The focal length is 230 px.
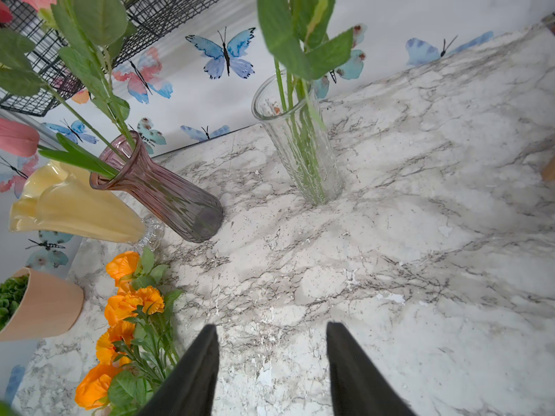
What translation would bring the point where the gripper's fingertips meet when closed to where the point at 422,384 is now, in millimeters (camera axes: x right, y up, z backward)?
(163, -132, -171)

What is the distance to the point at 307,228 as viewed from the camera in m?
0.402

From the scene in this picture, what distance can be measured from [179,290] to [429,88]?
575 mm

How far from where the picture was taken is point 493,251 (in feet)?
0.965

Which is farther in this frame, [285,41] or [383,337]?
[383,337]

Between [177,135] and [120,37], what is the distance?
44.7cm

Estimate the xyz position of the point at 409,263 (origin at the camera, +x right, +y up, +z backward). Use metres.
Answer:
(0.176, -0.069, -0.322)

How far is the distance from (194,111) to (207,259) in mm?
361

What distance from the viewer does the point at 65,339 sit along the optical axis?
0.514 meters

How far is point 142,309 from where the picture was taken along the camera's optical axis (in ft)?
1.270

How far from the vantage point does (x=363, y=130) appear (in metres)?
0.447

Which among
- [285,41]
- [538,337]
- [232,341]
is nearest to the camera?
[285,41]

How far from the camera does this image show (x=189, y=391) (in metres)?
0.066

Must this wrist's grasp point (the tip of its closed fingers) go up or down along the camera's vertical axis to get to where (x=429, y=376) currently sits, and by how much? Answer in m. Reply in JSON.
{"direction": "down", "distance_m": 0.124}

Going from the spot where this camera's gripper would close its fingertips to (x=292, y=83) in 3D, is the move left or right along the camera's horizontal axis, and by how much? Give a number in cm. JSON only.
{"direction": "right", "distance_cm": 2.0}

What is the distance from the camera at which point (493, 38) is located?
0.435 metres

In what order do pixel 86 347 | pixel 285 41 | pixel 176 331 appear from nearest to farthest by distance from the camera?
1. pixel 285 41
2. pixel 176 331
3. pixel 86 347

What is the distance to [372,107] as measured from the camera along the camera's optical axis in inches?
18.21

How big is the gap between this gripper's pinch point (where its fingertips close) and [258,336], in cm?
29.2

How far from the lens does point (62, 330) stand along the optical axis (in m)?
0.509

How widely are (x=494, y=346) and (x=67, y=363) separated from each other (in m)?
0.739

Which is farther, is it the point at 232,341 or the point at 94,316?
the point at 94,316

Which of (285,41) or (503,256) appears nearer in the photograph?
(285,41)

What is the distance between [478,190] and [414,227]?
0.093 meters

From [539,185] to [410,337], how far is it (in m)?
0.239

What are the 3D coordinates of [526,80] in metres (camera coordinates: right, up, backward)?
(0.375, 0.180, -0.368)

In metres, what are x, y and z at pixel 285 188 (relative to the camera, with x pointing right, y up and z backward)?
(0.015, 0.036, -0.457)
